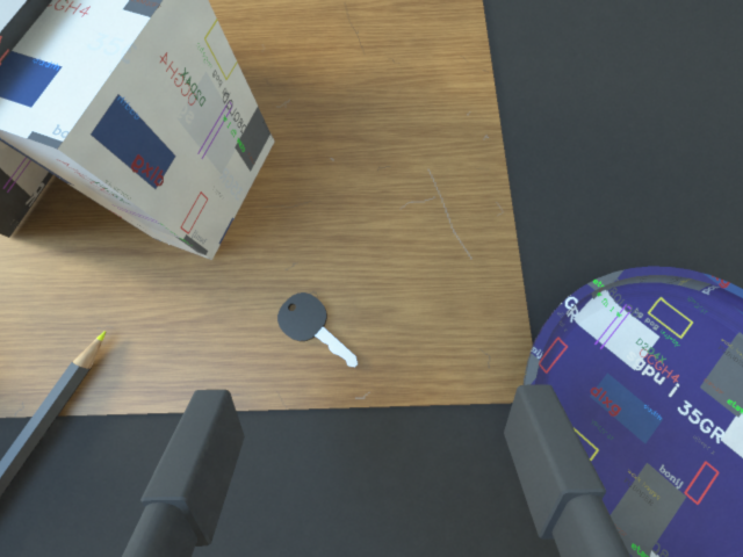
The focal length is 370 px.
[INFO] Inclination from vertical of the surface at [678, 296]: 62°
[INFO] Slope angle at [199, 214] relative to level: 90°
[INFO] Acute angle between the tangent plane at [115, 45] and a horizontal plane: 0°
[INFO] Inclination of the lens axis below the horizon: 73°
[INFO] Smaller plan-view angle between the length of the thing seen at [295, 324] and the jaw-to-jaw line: 42°
